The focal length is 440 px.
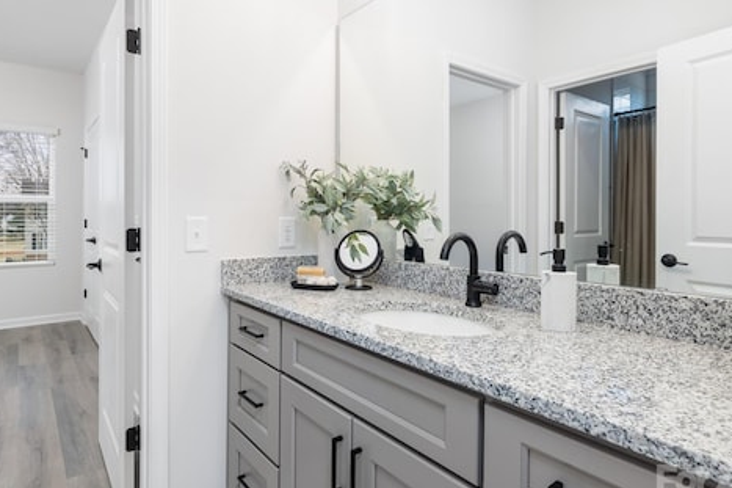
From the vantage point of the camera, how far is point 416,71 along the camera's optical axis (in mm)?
1737

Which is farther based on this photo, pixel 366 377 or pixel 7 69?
pixel 7 69

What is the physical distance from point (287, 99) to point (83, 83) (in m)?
3.83

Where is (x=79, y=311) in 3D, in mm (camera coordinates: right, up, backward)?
(-3120, -733, -4535)

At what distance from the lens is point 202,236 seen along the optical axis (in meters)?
1.57

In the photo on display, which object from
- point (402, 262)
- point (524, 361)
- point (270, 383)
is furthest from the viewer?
point (402, 262)

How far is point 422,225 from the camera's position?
5.72ft

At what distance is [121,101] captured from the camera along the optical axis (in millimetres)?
1525

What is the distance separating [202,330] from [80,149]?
4.01 meters

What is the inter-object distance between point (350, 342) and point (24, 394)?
2.76 meters

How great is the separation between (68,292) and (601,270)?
501cm

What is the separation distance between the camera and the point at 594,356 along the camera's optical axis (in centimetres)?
93

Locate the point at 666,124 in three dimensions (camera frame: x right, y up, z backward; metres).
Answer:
(0.70, 0.29, -1.12)

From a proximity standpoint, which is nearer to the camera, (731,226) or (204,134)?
(731,226)

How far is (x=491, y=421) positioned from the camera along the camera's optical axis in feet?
2.61

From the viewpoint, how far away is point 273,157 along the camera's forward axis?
1768mm

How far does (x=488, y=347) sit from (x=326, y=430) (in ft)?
1.58

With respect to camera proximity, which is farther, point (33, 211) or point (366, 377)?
point (33, 211)

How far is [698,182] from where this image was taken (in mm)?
1089

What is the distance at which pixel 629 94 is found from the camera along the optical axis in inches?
46.3

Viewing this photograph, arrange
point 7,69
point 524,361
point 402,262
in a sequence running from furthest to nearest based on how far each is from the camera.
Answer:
point 7,69, point 402,262, point 524,361

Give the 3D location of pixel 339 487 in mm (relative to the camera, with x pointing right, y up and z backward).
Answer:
(-71, -589, -1111)

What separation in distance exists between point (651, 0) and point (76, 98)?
5.08 m
